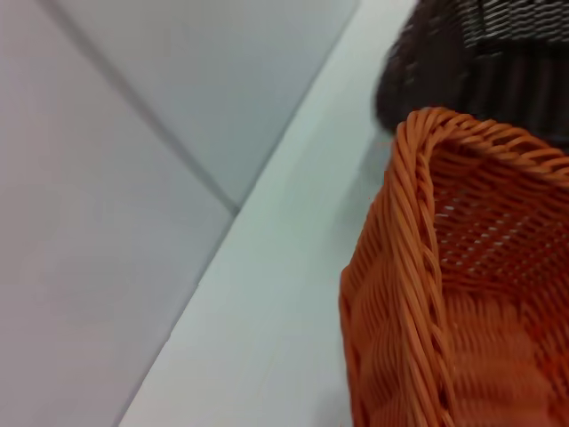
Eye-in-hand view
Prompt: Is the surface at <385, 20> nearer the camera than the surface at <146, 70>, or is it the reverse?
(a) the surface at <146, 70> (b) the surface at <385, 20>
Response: a

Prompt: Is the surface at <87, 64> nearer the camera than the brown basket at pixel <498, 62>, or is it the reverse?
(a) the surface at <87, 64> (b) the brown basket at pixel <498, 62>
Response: a

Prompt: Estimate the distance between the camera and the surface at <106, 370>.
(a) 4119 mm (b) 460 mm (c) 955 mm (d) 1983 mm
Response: b

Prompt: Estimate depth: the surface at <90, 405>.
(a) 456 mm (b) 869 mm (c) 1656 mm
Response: a

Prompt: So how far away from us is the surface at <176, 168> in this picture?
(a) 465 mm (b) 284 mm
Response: a

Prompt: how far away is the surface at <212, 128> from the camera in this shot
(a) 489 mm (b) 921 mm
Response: a

